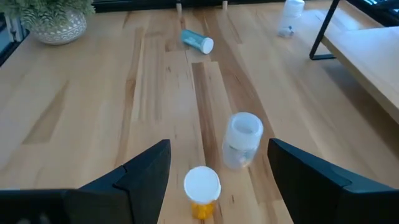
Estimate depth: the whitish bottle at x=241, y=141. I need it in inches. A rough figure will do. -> 7 inches
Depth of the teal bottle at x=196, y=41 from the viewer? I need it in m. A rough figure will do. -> 0.35 meters
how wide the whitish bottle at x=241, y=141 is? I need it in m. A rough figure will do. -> 0.03 meters
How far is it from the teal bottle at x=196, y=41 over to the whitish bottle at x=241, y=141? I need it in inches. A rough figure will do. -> 9 inches
